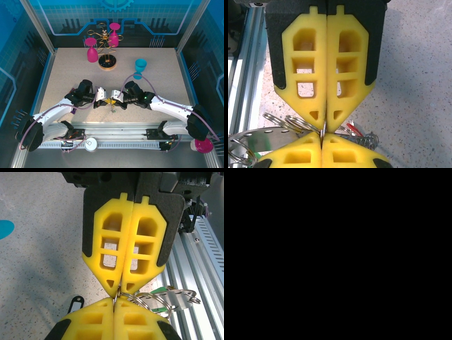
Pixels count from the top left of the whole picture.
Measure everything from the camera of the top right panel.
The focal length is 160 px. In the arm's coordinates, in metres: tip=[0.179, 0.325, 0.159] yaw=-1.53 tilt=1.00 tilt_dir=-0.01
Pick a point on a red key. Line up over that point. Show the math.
Red key: at (352, 127)
Where the gripper would land: (314, 162)
Gap right in the picture ≈ 0.056 m
Gap up in the picture ≈ 0.046 m
Picture right, in the arm's axes = (cos(yaw), sin(yaw)) = (cos(-1.53), sin(-1.53)) = (0.041, -0.999)
Picture up, in the arm's axes = (-sin(yaw), cos(yaw)) = (0.999, 0.041)
Move = gap right × picture right + gap up × picture up = 0.056 × (0.041, -0.999) + 0.046 × (0.999, 0.041) = (0.048, -0.054) m
Goal = tip + move = (0.179, 0.325) + (0.048, -0.054) = (0.227, 0.271) m
Length of the move = √(0.048² + (-0.054)²) = 0.072 m
Lined up before moving (within 0.02 m)? 0.072 ≥ 0.02, so no
